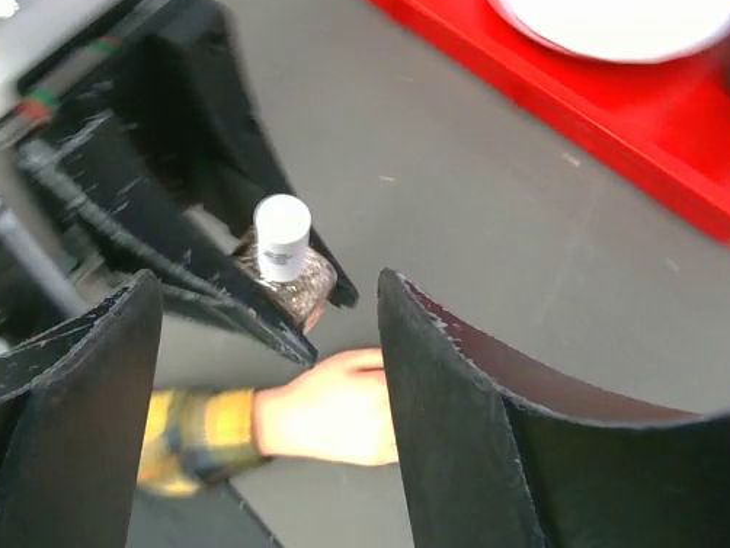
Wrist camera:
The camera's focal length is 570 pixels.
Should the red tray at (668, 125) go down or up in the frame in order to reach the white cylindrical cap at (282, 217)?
down
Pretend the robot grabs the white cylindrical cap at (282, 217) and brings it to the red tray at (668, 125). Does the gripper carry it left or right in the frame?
right
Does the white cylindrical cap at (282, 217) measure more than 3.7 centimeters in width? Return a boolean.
false
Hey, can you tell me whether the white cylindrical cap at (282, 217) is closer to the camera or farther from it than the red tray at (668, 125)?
closer
